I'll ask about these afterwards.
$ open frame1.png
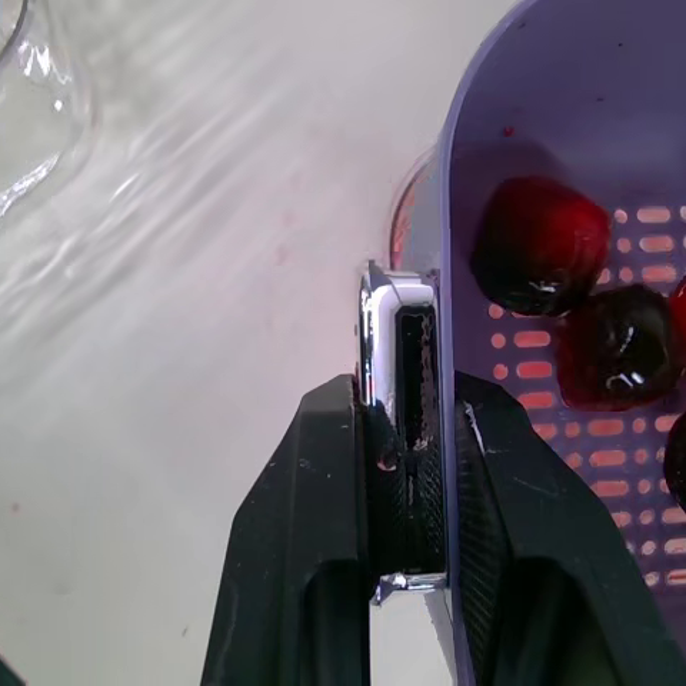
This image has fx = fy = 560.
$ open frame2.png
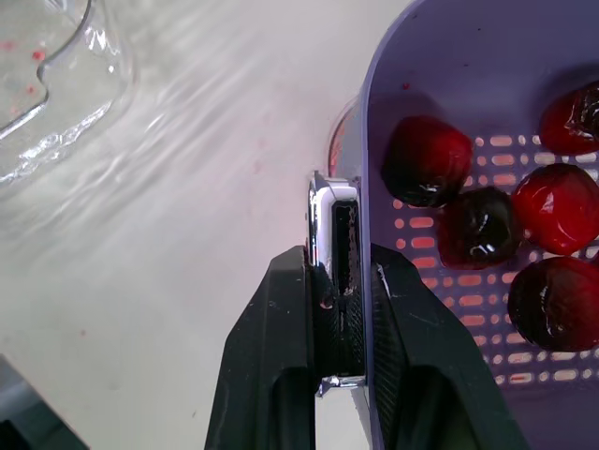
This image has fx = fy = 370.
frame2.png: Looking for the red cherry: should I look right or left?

right

